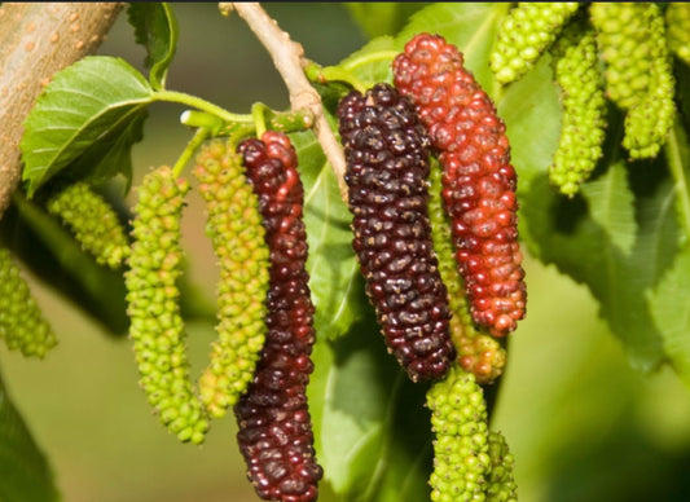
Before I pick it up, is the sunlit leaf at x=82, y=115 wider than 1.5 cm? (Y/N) Y
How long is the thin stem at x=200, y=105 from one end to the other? Approximately 2.4 cm
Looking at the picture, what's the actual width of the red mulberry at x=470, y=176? Approximately 1.6 cm
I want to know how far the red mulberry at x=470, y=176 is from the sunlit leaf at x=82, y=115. Approximately 10.1 cm
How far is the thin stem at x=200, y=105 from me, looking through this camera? Approximately 36.5 cm
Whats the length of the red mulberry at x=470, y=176 Approximately 7.0 cm
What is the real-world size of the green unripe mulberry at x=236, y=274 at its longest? Approximately 5.7 cm
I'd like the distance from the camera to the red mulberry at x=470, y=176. Approximately 33.9 cm
